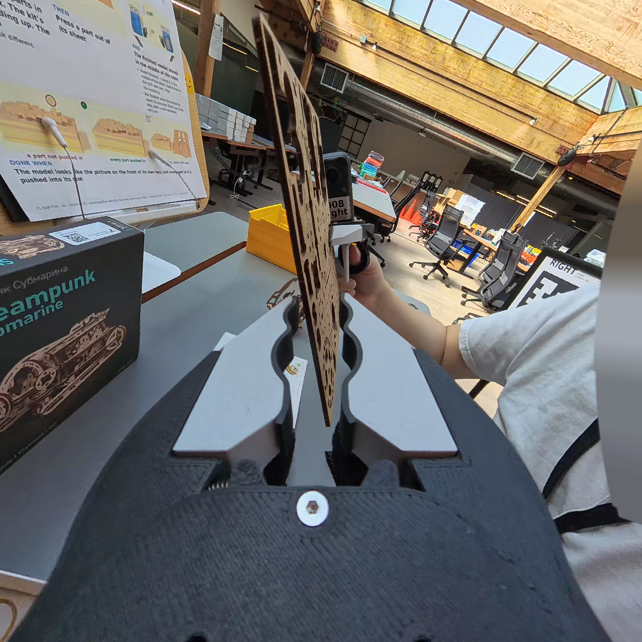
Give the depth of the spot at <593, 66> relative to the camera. ~321.3 centimetres
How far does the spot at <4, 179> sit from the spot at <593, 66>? ~545.7 centimetres
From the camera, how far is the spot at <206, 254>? ~61.6 centimetres
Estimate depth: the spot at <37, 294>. ~17.7 centimetres
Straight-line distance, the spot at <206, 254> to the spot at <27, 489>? ~49.5 centimetres
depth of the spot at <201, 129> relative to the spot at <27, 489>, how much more ~220.1 centimetres
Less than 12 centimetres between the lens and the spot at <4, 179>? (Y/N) N
